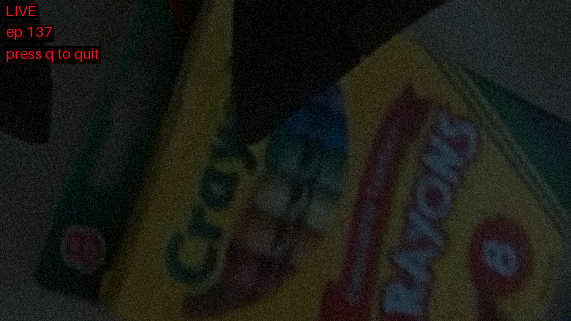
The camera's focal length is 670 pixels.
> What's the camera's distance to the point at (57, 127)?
4.6 inches
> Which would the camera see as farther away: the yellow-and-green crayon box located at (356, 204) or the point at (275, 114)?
the yellow-and-green crayon box located at (356, 204)
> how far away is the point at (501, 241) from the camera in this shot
5.9 inches
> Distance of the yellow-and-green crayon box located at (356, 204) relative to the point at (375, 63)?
1.1 inches
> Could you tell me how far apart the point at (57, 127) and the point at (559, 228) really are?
4.4 inches
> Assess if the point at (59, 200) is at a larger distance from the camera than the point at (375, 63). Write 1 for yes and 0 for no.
0
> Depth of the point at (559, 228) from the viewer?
6.2 inches
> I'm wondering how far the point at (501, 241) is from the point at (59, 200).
3.7 inches
